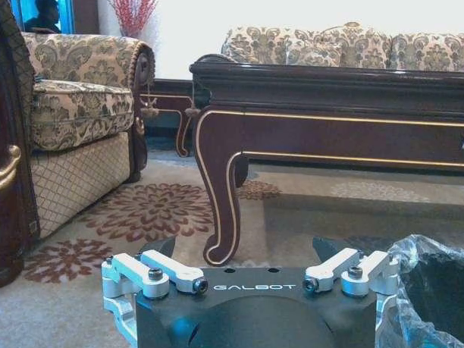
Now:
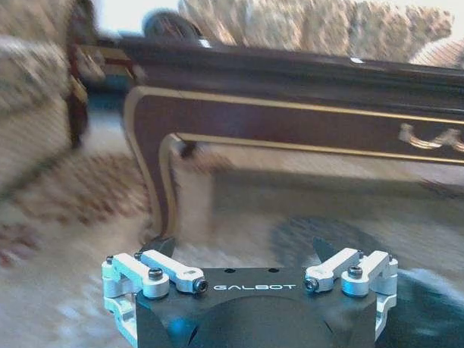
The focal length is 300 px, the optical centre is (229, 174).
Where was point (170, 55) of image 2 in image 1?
[236, 79]
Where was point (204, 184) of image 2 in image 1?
[256, 208]
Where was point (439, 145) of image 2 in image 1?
out of view
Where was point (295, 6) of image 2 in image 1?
[331, 43]
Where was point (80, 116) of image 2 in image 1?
[141, 152]
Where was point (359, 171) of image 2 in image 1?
[413, 196]
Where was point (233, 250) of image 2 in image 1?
[292, 266]
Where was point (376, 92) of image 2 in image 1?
[430, 102]
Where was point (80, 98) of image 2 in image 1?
[141, 135]
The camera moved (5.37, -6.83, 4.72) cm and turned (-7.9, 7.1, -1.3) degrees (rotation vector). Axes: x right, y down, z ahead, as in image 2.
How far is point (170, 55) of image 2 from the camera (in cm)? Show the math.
In image 1: (236, 79)
Lens distortion: small
Without the rotation = (236, 79) rotated by (7.9, -7.1, 1.3) degrees = (201, 30)
Disparity in x = 201 - 170 = 31 px
Pixels from centre = 201 - 229 = -28 px
Depth = (focal length * move right - pixels from centre * move ahead) / disparity = (300 * 5.37 - (-28) * 4.72) / 31 = (1611 - (-132.16)) / 31 = 1743.16 / 31 = 56.2 cm
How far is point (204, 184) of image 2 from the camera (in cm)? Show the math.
In image 1: (256, 208)
Lens distortion: small
Without the rotation = (256, 208) rotated by (7.9, -7.1, 1.3) degrees = (218, 167)
Disparity in y = 167 - 184 = -17 px
Pixels from centre = 167 - 174 = -7 px
Depth = (focal length * move down - pixels from centre * move ahead) / disparity = (300 * (-6.83) - (-7) * 4.72) / (-17) = (-2049 - (-33.04)) / (-17) = -2015.96 / (-17) = 118.6 cm
